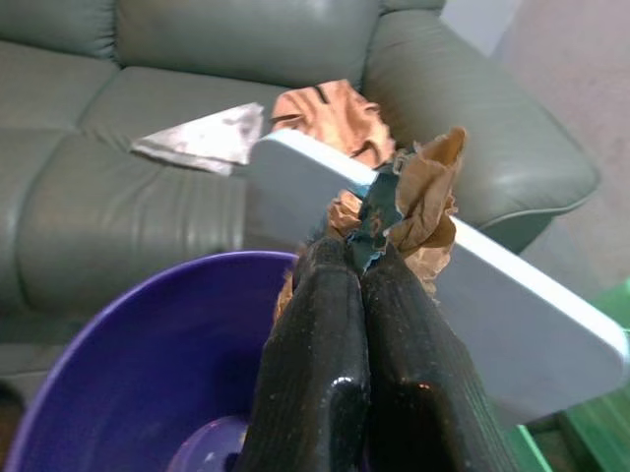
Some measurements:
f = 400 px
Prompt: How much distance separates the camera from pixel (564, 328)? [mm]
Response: Roughly 320 mm

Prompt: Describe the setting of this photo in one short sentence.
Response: It is an indoor seating area with a greyish-green sofa against a pale wall.

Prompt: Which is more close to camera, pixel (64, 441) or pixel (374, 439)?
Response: Pixel (374, 439)

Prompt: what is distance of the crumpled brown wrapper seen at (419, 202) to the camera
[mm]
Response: Roughly 92 mm

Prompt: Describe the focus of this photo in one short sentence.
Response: The image is somewhat soft, and the background is blurrier than the gripper's jaws.

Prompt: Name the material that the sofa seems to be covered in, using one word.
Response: Leather

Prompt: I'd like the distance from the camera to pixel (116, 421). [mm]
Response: Roughly 315 mm

